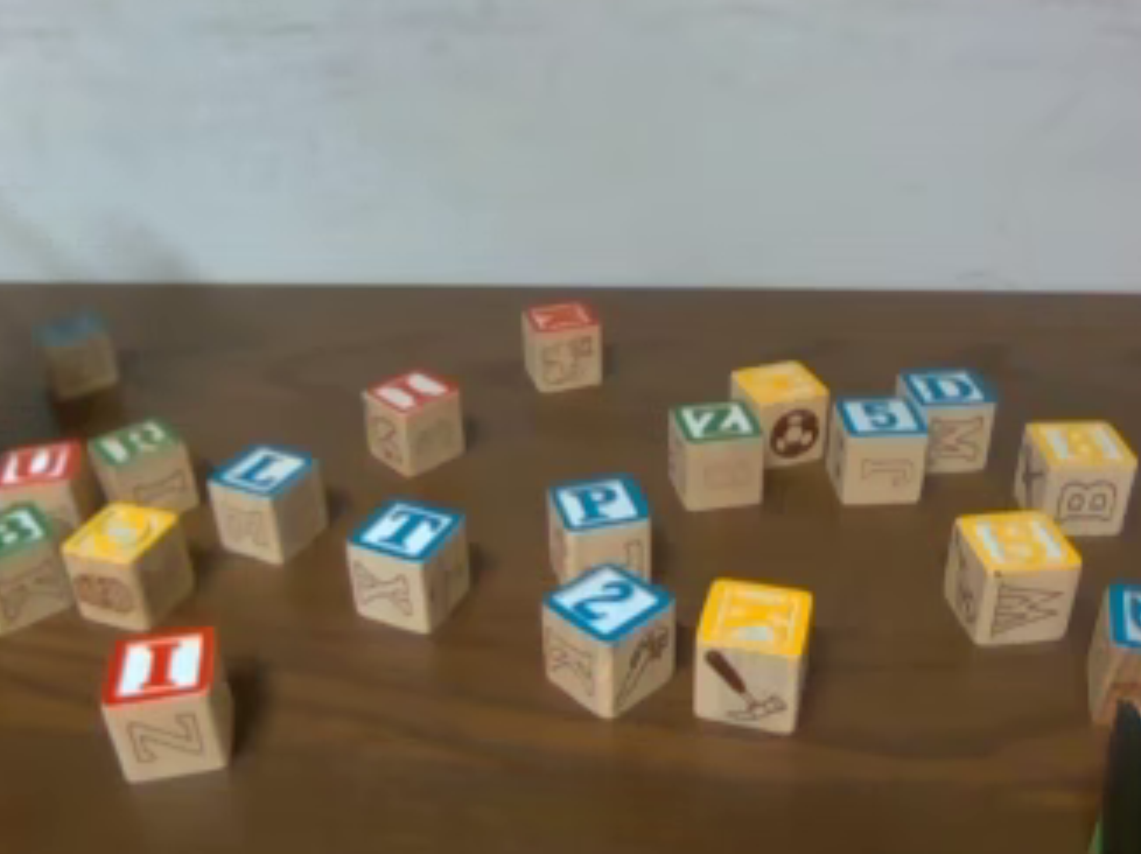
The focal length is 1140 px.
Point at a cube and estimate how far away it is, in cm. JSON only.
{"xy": [610, 614], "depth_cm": 33.6}
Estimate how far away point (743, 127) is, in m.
0.570
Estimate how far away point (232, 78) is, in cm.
59.8
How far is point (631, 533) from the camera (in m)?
0.373
